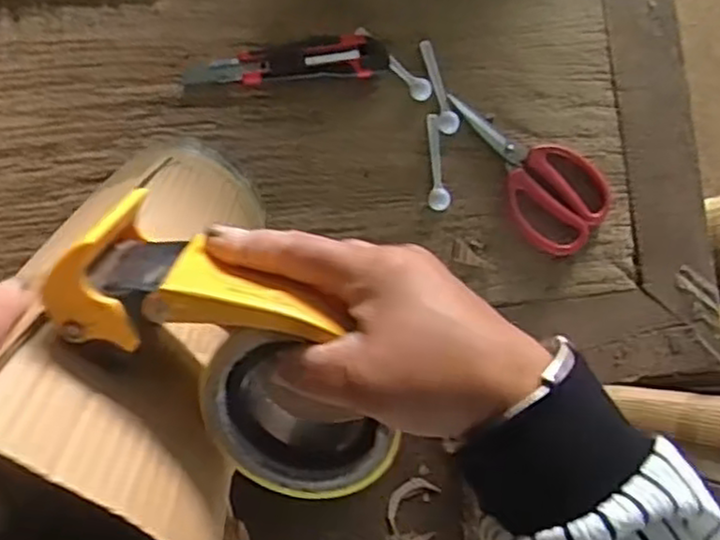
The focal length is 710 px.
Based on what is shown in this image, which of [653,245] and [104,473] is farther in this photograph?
[653,245]

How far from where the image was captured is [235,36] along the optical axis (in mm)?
645

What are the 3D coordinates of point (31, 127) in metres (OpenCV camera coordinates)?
(-0.290, -0.125, 0.627)

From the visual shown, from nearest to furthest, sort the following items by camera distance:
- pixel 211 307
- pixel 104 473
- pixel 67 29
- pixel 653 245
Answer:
pixel 104 473 < pixel 211 307 < pixel 67 29 < pixel 653 245

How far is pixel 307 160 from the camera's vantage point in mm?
662

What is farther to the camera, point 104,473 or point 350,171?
point 350,171

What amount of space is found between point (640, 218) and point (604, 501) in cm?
49.9

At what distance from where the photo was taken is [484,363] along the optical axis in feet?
0.891

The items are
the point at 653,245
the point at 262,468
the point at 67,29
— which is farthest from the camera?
the point at 653,245

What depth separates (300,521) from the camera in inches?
48.42

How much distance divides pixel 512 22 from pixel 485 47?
37mm

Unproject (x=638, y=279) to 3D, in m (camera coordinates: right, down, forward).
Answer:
(0.277, 0.010, 0.705)

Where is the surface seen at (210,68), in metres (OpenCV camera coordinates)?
(-0.135, -0.182, 0.642)

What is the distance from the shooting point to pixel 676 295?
704 mm

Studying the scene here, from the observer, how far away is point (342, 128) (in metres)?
0.661

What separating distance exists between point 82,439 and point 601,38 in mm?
627

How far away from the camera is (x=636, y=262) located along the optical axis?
708 millimetres

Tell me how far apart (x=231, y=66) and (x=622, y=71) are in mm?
383

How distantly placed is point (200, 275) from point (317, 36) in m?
0.413

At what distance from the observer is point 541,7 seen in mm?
697

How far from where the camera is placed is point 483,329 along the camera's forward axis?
0.932 feet

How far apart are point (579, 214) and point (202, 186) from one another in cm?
37.6

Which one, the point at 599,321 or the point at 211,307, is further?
the point at 599,321
